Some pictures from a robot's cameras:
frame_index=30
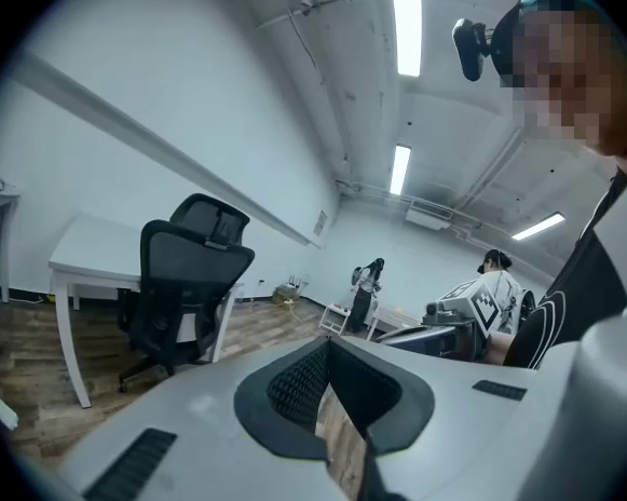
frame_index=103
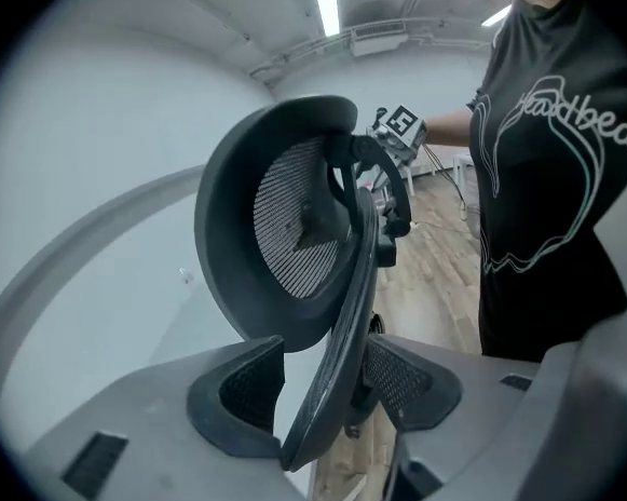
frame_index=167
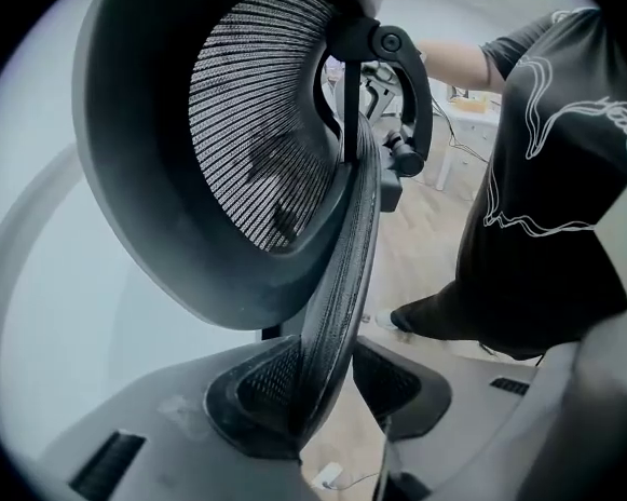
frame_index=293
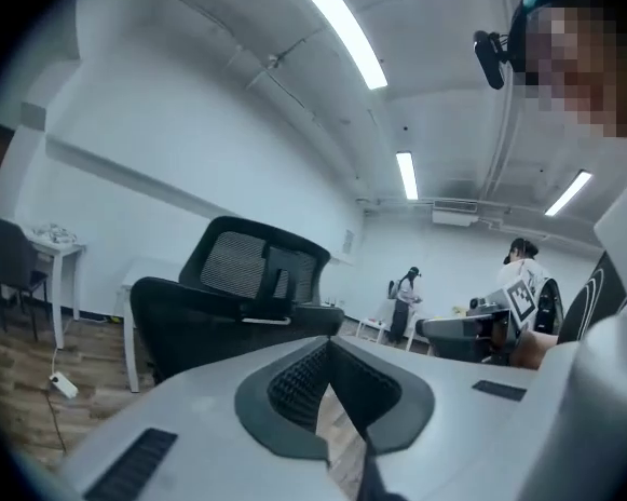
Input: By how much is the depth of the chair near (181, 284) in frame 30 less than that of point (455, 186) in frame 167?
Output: 0.7 m
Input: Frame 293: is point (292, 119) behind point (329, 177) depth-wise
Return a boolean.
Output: false
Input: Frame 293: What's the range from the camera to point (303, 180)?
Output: approximately 2.6 m
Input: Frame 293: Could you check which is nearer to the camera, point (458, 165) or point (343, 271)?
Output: point (458, 165)
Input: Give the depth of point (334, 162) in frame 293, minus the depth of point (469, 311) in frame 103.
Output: 2.1 m
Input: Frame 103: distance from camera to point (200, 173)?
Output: approximately 1.1 m
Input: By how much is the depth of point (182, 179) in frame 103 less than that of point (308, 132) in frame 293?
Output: 1.3 m
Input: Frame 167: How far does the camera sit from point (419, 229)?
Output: approximately 1.2 m
